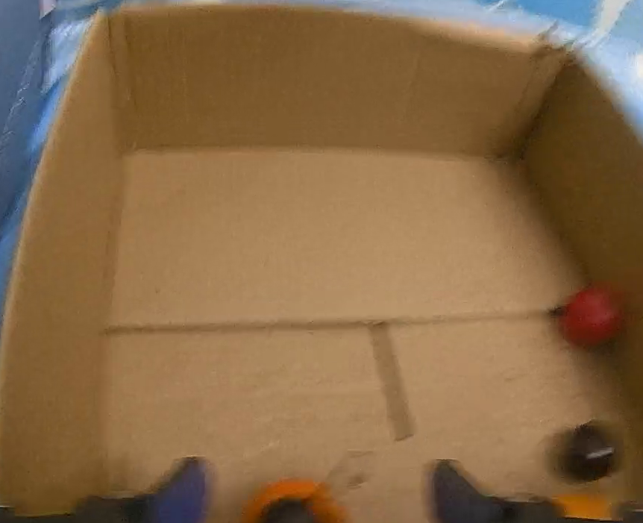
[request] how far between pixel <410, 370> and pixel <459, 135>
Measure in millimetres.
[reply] About 177 mm.
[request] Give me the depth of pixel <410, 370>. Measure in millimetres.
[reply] 265 mm.
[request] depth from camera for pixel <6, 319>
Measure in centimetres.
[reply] It's 13.6 cm away.
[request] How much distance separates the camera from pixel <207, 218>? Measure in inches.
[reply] Approximately 12.1 in.
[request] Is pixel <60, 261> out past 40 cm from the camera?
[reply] no
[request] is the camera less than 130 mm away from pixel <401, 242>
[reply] no
